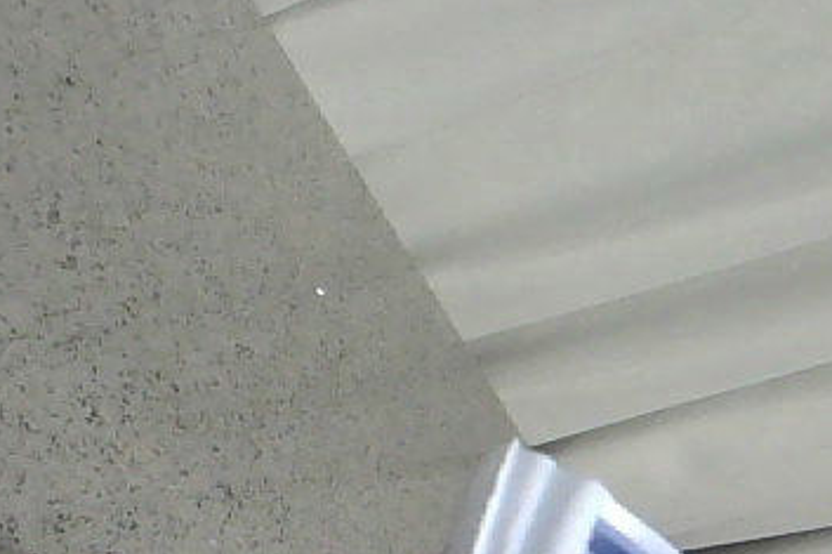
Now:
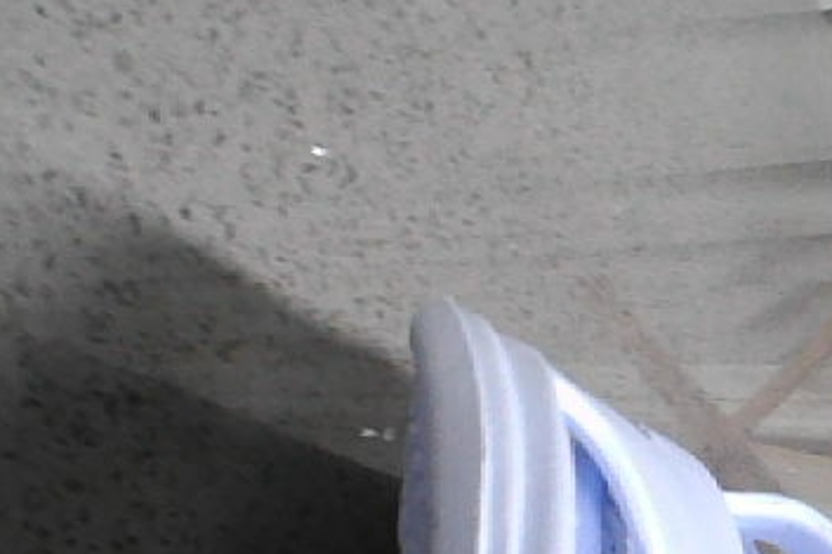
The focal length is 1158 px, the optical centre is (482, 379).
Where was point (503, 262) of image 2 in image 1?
out of view
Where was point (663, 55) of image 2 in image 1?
[362, 483]
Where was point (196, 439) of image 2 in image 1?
out of view
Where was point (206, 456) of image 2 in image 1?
out of view
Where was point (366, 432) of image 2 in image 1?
out of view
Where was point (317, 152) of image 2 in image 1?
out of view
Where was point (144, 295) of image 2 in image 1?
out of view
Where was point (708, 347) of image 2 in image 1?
out of view
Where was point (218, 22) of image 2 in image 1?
out of view
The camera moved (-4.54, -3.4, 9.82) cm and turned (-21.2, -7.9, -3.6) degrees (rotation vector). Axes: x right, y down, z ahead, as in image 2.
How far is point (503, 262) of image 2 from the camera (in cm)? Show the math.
Match in image 1: out of view, so can't triangulate
Estimated depth ≈ 31.7 cm
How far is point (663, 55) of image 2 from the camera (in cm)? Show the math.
Match in image 1: (362, 483)
Lens distortion: small
Without the rotation = (362, 483) rotated by (21.2, 7.9, 3.6) degrees = (530, 43)
Parallax in x = 530 - 663 = -133 px
Pixels from centre = 530 - 482 = 48 px
Depth = (focal length · move right - pixels from centre · move ahead) / parallax = (1158 · (-4.54) - 48 · 9.82) / (-133) = (-5257.32 - 471.36) / (-133) = -5728.68 / (-133) = 43.1 cm
